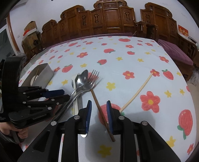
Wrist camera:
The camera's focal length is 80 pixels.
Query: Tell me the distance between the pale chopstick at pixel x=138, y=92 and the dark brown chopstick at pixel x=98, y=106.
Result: 0.099 m
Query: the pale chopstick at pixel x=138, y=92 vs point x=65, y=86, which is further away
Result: Point x=65, y=86
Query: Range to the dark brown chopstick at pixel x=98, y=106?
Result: 0.162 m
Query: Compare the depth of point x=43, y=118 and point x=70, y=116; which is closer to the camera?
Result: Point x=43, y=118
